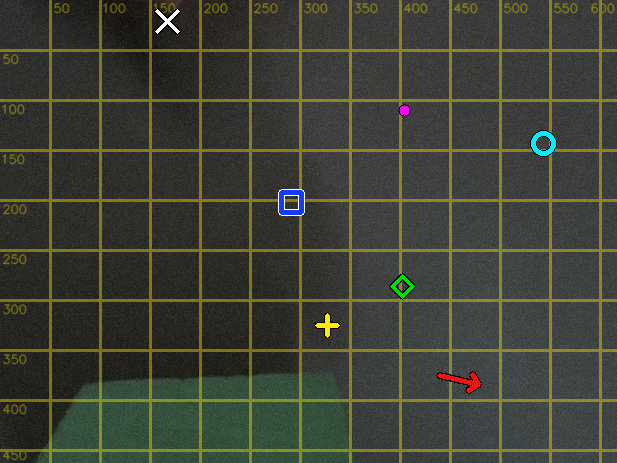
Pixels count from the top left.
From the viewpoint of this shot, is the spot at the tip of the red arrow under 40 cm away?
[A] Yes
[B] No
[A]
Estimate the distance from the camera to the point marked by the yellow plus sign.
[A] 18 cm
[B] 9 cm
[A]
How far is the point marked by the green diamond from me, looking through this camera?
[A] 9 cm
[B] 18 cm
[B]
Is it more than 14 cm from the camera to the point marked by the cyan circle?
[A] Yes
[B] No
[A]
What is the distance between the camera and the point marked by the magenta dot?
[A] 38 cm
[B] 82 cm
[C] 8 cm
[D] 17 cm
[D]
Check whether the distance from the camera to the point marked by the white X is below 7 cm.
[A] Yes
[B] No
[B]
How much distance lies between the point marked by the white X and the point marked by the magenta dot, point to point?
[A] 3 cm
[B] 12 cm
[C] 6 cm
[C]
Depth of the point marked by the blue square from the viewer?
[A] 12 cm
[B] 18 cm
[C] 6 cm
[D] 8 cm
[B]
